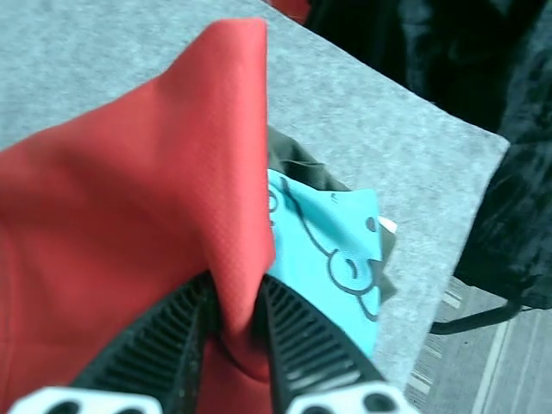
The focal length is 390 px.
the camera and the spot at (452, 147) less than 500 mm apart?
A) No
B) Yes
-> B)
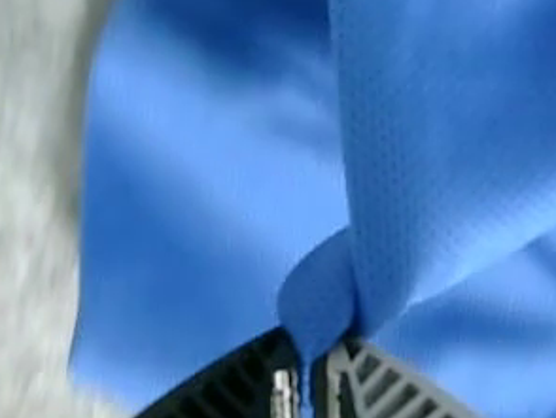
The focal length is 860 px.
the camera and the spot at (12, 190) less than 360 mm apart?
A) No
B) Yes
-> B)
